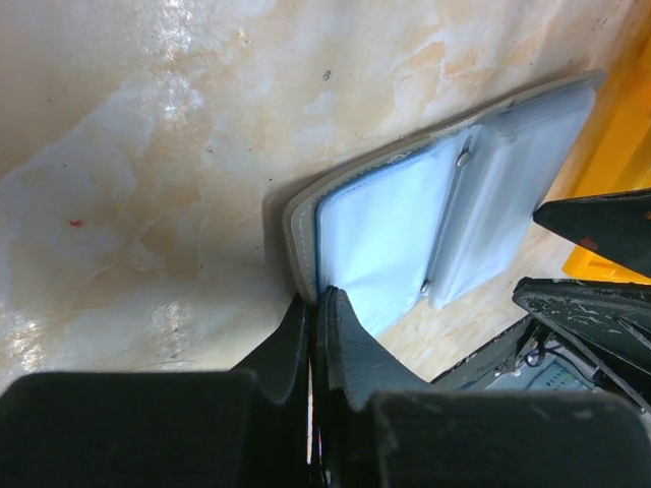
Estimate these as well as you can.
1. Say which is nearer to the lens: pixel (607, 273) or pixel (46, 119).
Pixel (46, 119)
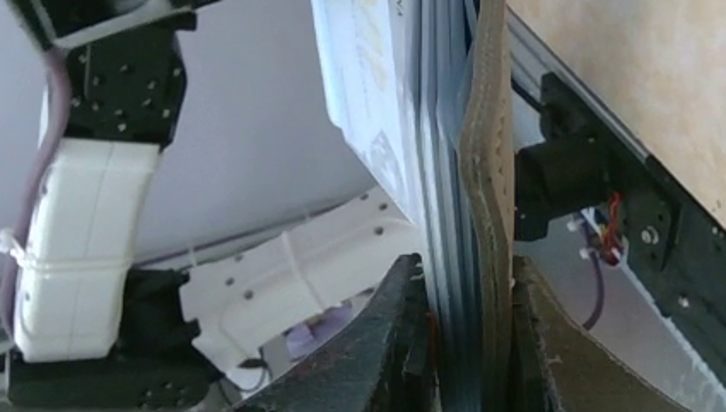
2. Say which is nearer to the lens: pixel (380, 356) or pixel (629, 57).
Pixel (380, 356)
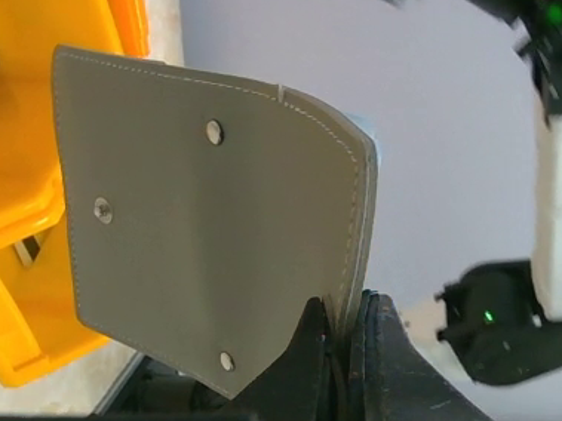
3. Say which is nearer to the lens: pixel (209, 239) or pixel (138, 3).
Pixel (209, 239)
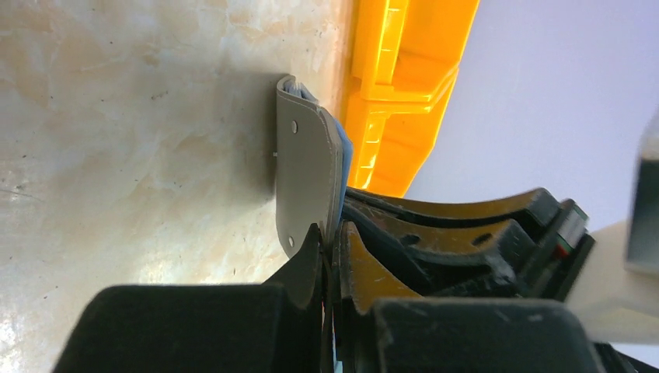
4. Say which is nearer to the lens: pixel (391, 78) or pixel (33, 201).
Pixel (33, 201)
